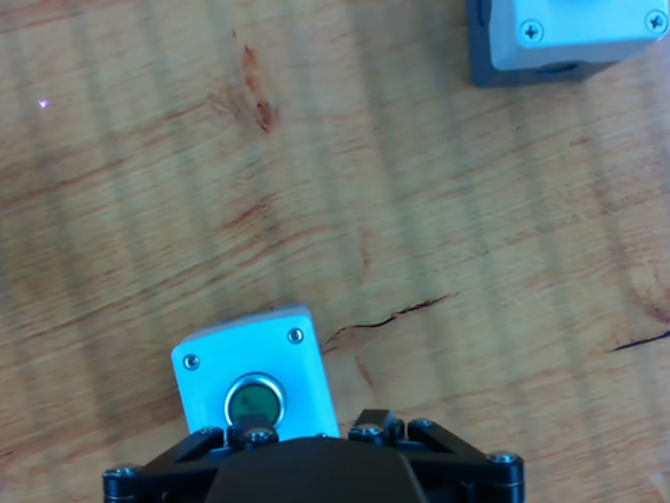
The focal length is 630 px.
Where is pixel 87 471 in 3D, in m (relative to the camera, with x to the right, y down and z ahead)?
(-0.149, 0.132, 0.375)

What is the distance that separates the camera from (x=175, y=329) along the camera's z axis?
0.377 m

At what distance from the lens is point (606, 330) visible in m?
0.393

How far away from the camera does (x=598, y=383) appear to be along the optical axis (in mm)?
393

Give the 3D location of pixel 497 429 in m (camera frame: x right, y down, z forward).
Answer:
(0.100, 0.109, 0.389)

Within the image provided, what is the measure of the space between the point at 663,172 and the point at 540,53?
13.8cm

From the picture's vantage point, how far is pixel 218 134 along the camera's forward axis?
0.377 metres

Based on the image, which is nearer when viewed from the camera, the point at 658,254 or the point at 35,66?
the point at 35,66

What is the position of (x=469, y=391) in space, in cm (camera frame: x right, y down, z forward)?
(8.2, 8.6, 38.8)

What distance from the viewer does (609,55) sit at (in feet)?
1.071

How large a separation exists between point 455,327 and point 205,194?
0.563 ft

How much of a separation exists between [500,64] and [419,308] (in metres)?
0.146

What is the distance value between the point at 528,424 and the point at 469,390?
0.042 m

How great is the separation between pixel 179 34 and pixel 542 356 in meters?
0.293

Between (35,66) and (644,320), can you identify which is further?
(644,320)

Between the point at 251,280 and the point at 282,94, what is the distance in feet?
0.371

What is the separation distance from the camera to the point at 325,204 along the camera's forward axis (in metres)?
0.381

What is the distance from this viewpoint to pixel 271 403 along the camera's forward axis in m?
0.297

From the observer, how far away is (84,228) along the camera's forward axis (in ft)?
1.223

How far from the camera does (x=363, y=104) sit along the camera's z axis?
0.381 metres
